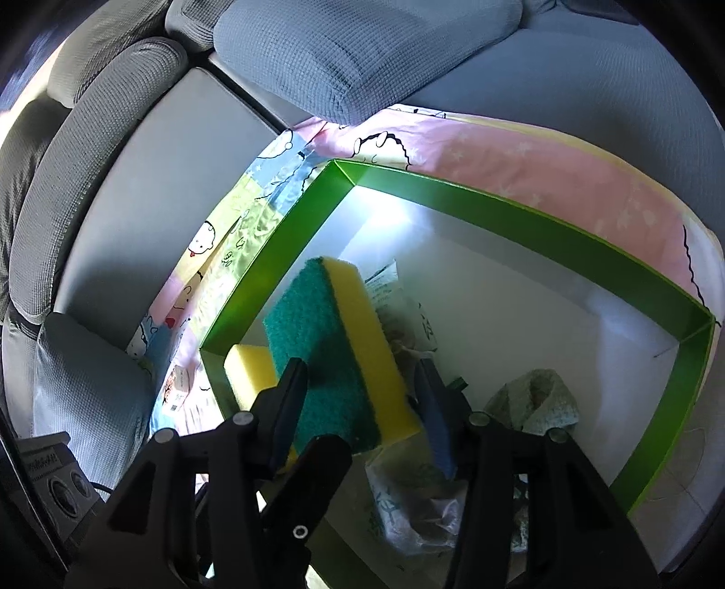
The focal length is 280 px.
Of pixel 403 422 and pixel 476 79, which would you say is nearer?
pixel 403 422

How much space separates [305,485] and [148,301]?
22.97 inches

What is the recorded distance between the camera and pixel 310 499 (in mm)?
66

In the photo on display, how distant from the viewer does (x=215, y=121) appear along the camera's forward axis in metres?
0.39

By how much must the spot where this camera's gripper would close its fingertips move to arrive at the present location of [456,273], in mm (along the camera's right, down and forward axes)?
(63, -52, 53)

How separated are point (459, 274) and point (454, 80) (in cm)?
35.2

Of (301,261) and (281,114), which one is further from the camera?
(281,114)

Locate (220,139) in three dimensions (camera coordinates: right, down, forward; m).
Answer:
(-0.266, -0.292, 0.410)

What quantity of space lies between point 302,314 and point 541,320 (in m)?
0.13

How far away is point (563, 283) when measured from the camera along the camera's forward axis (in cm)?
13.5

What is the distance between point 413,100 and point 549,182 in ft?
0.85

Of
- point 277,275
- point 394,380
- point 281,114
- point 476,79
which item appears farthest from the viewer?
point 281,114

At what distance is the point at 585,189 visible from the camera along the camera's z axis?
156mm

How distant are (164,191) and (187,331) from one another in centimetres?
27.1

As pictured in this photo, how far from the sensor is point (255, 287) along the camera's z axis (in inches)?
8.22

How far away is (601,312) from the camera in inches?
4.61

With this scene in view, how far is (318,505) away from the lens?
0.217 ft

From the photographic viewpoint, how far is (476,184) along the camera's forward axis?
0.22 meters

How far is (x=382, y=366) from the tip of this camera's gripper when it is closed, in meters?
0.02

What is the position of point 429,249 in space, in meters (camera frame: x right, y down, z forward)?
(0.049, -0.034, 0.201)

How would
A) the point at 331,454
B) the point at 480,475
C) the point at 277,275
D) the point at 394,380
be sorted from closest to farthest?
the point at 480,475
the point at 331,454
the point at 394,380
the point at 277,275

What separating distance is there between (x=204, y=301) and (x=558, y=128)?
52.4 centimetres

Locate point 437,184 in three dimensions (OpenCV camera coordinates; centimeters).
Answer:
(4.0, -6.1, 14.0)

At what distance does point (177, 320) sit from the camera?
48.4 cm

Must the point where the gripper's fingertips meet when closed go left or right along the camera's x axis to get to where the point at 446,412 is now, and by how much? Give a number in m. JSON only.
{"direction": "right", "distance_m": 0.024}

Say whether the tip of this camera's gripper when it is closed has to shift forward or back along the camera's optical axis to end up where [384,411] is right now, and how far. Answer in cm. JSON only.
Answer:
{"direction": "back", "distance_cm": 3.1}

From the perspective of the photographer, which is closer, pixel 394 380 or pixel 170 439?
pixel 170 439
